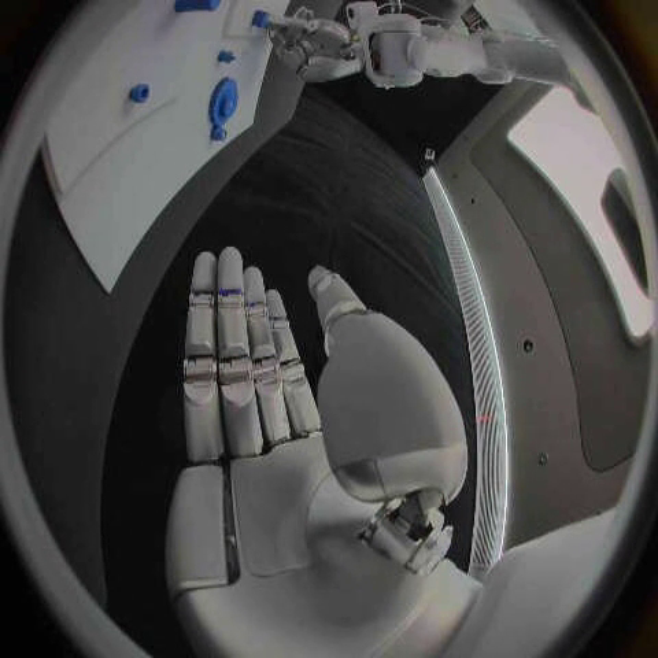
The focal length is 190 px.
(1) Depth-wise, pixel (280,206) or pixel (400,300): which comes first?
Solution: pixel (280,206)
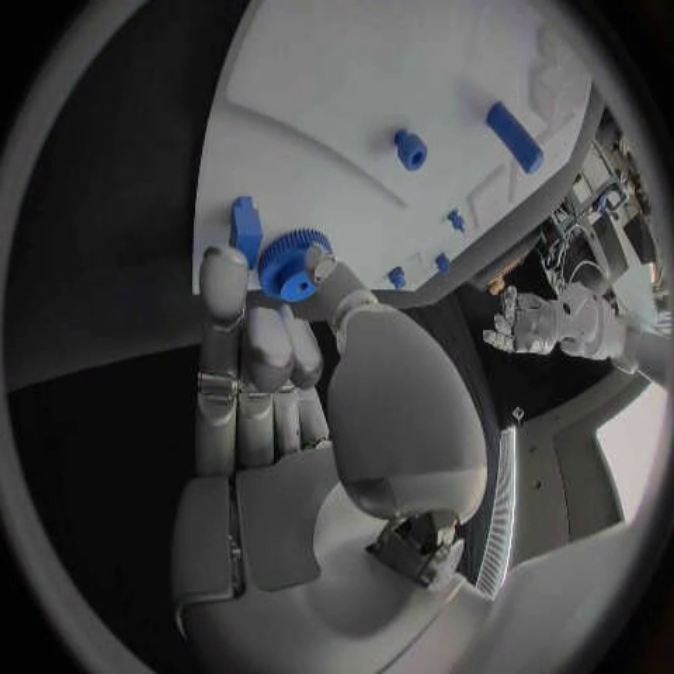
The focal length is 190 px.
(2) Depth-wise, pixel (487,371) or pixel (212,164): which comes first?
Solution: pixel (212,164)
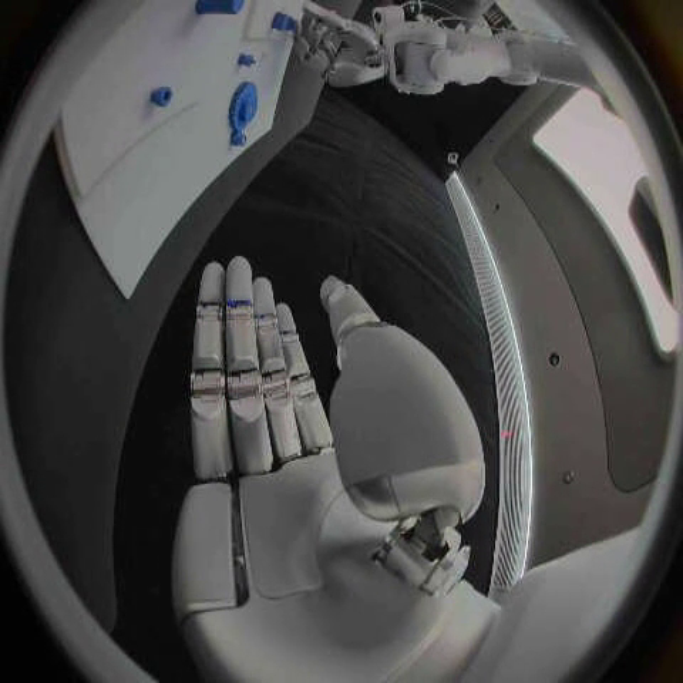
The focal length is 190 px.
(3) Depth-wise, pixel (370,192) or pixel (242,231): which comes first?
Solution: pixel (242,231)
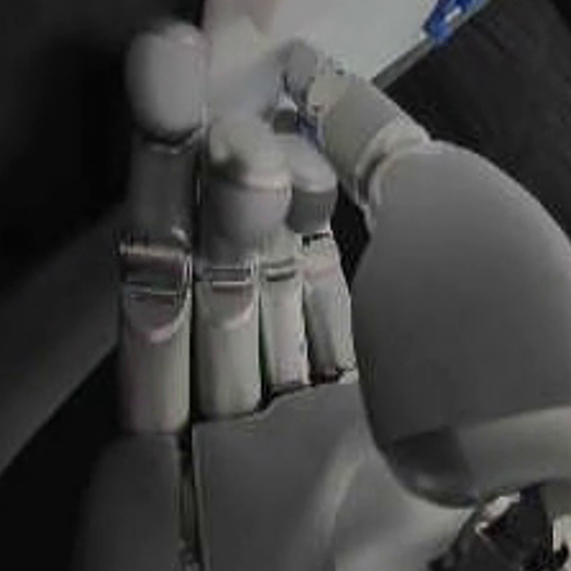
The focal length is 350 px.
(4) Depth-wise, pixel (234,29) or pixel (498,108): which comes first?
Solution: pixel (234,29)
